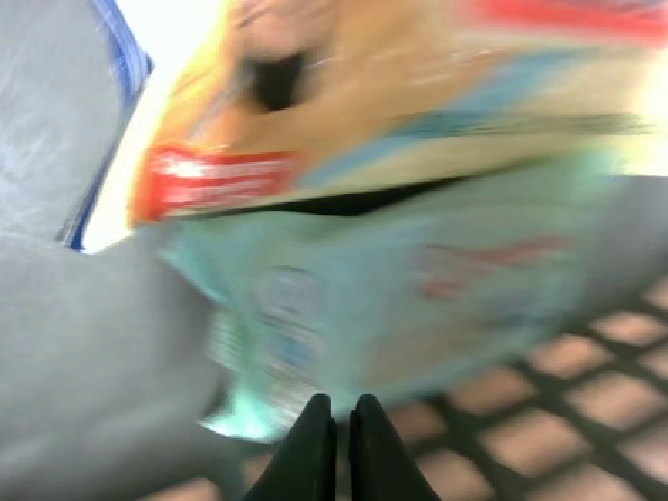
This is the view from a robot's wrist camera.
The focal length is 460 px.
The pale green packet lies ahead of the gripper tips, along the gripper axis, by 3.3 cm.
